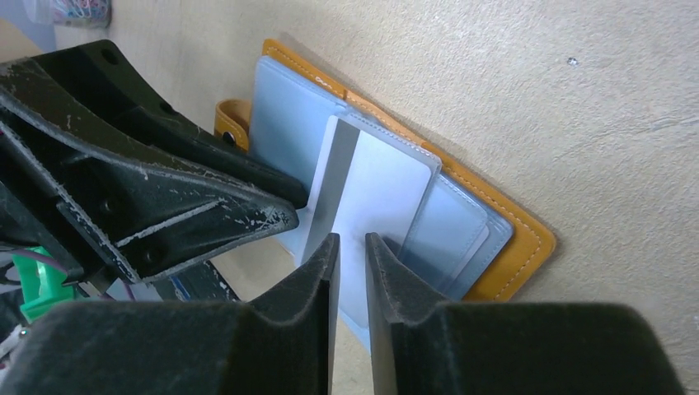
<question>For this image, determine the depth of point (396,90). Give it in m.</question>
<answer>0.144 m</answer>
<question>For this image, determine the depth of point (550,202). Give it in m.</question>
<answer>0.113 m</answer>
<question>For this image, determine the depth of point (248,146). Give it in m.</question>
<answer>0.195 m</answer>
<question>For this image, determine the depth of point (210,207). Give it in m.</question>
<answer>0.159 m</answer>
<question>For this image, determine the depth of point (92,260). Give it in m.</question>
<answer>0.159 m</answer>
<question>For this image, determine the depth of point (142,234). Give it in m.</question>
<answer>0.159 m</answer>
